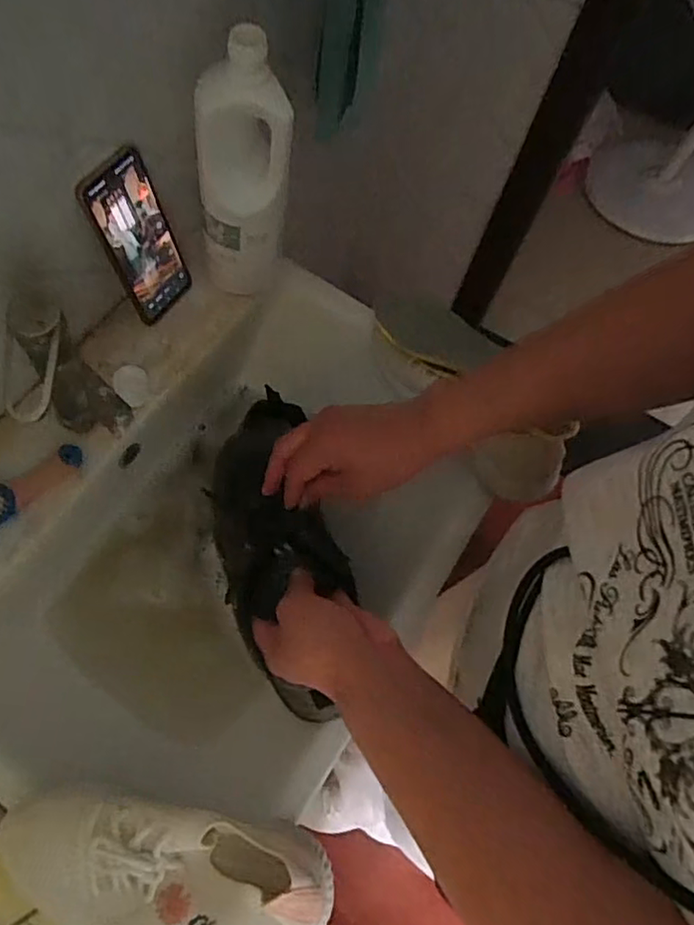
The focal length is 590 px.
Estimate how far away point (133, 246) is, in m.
0.59
